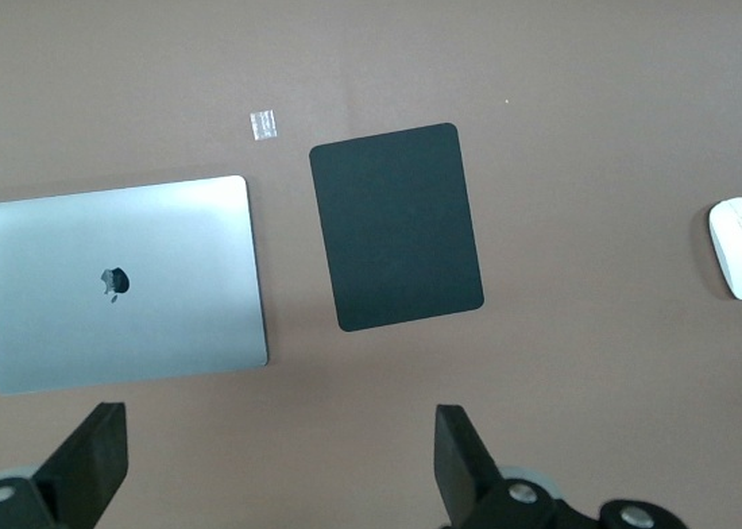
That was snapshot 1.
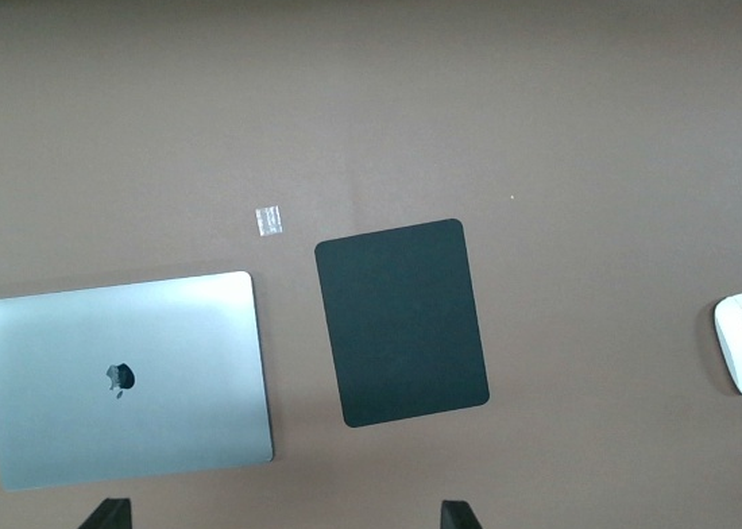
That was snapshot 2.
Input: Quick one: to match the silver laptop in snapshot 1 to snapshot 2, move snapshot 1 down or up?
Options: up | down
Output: down
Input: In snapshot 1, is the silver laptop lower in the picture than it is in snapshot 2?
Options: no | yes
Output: no
